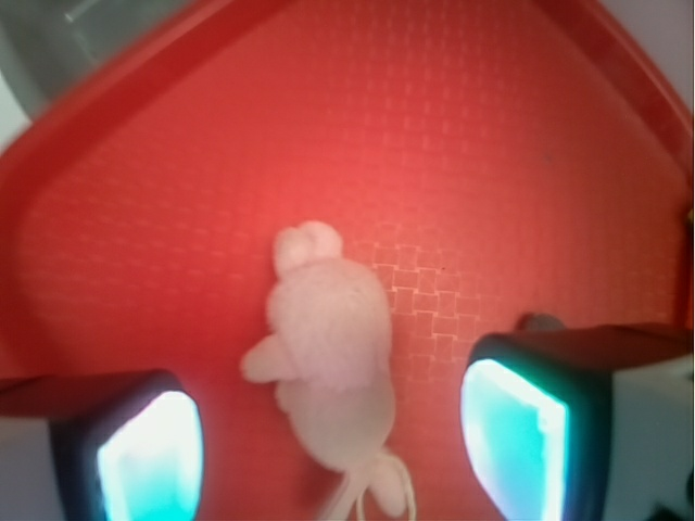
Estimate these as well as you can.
Q1. From where this photo was taken, how far away is the point at <494, 87>? Use a full sentence.
A1. From the viewpoint of this photo, the point at <494, 87> is 149 millimetres away.

Q2. The point at <306, 37> — depth? Use a full sentence.
A2. Looking through the camera, the point at <306, 37> is about 150 millimetres away.

Q3. So how far away from us is the point at <653, 68> in this picture? Use a full sentence.
A3. The range from the camera to the point at <653, 68> is 139 millimetres.

Q4. More than 300 millimetres between the camera and the point at <652, 153>?
A4. no

Q5. If you stretched a string from the point at <494, 87> straight to the point at <561, 309>, how long would it be? Use a full sentence.
A5. As the crow flies, the point at <494, 87> to the point at <561, 309> is 97 millimetres.

Q6. From this vantage point, how far off is the point at <88, 107>? Use a full sentence.
A6. The distance from the camera to the point at <88, 107> comes out to 130 millimetres.

Q7. Less than 70 millimetres from the camera: is that where the point at <506, 309> is?
A7. no

